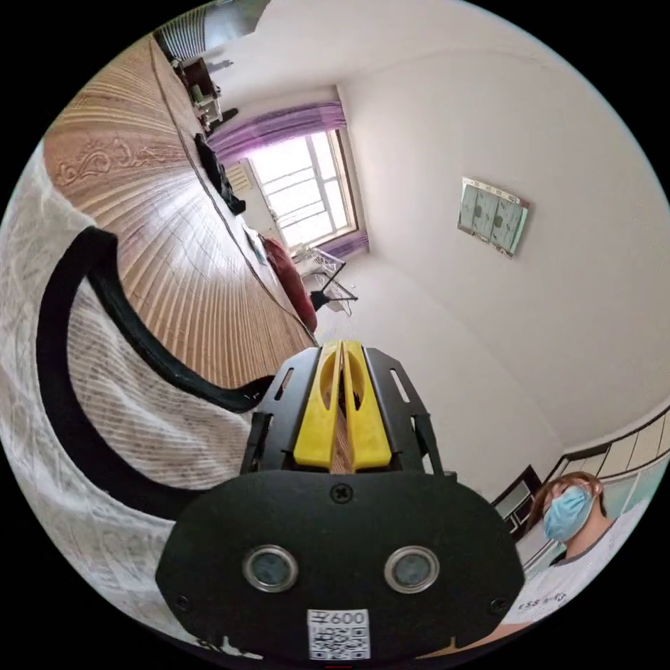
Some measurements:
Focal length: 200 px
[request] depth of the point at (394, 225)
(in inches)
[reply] 138.1 in.
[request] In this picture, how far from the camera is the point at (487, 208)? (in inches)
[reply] 59.8 in.
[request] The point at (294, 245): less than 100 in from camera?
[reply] No.
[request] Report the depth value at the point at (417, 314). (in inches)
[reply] 135.8 in.
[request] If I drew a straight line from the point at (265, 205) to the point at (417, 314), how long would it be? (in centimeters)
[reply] 367.4 cm.
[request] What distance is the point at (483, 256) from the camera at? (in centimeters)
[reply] 208.4 cm.
